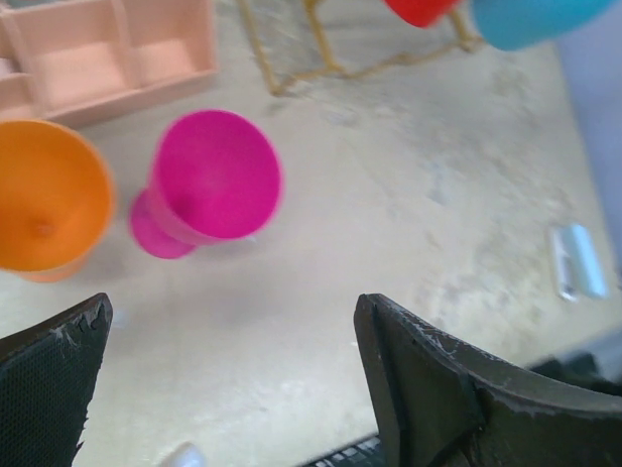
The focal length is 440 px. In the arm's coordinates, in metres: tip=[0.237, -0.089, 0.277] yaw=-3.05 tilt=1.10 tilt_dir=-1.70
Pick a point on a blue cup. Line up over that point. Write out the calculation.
Blue cup: at (523, 12)
Going straight down, the gripper lands at: (139, 317)
Gap right in the picture ≈ 0.239 m
Gap up in the picture ≈ 0.224 m
Picture right, in the arm's axes = (cos(yaw), sin(yaw)) = (cos(-3.05), sin(-3.05)) = (-0.996, -0.091)
Picture up, in the arm's axes = (-sin(yaw), cos(yaw)) = (0.091, -0.996)
Move = gap right × picture right + gap up × picture up = 0.239 × (-0.996, -0.091) + 0.224 × (0.091, -0.996) = (-0.218, -0.245) m
New position = tip + move = (0.237, -0.089) + (-0.218, -0.245) = (0.019, -0.334) m
Distance to move = √((-0.218)² + (-0.245)²) = 0.328 m
Lined up before the move (within 0.02 m)? 0.328 ≥ 0.02, so no
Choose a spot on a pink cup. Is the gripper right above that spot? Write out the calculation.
Pink cup: at (206, 204)
Going straight down, the gripper lands at: (139, 317)
Gap right in the picture ≈ 0.036 m
Gap up in the picture ≈ 0.087 m
Picture right, in the arm's axes = (cos(yaw), sin(yaw)) = (cos(-3.05), sin(-3.05)) = (-0.996, -0.091)
Picture up, in the arm's axes = (-sin(yaw), cos(yaw)) = (0.091, -0.996)
Move = gap right × picture right + gap up × picture up = 0.036 × (-0.996, -0.091) + 0.087 × (0.091, -0.996) = (-0.028, -0.090) m
New position = tip + move = (0.237, -0.089) + (-0.028, -0.090) = (0.209, -0.179) m
Distance to move = √((-0.028)² + (-0.090)²) = 0.094 m
Lined up (within 0.02 m)? 0.094 ≥ 0.02, so no
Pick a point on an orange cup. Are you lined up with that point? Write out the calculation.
Orange cup: at (21, 187)
Going straight down, the gripper lands at: (139, 317)
Gap right in the picture ≈ -0.093 m
Gap up in the picture ≈ 0.081 m
Picture right, in the arm's axes = (cos(yaw), sin(yaw)) = (cos(-3.05), sin(-3.05)) = (-0.996, -0.091)
Picture up, in the arm's axes = (-sin(yaw), cos(yaw)) = (0.091, -0.996)
Move = gap right × picture right + gap up × picture up = -0.093 × (-0.996, -0.091) + 0.081 × (0.091, -0.996) = (0.100, -0.072) m
New position = tip + move = (0.237, -0.089) + (0.100, -0.072) = (0.337, -0.161) m
Distance to move = √(0.100² + (-0.072)²) = 0.123 m
Lined up (within 0.02 m)? 0.123 ≥ 0.02, so no
